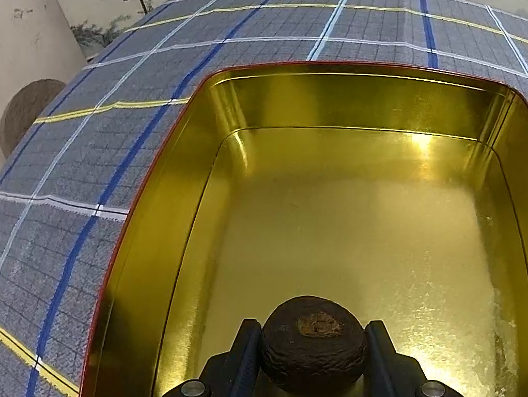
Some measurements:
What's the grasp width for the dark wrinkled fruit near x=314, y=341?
0.036 m
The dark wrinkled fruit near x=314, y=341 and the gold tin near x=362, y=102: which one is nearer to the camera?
the dark wrinkled fruit
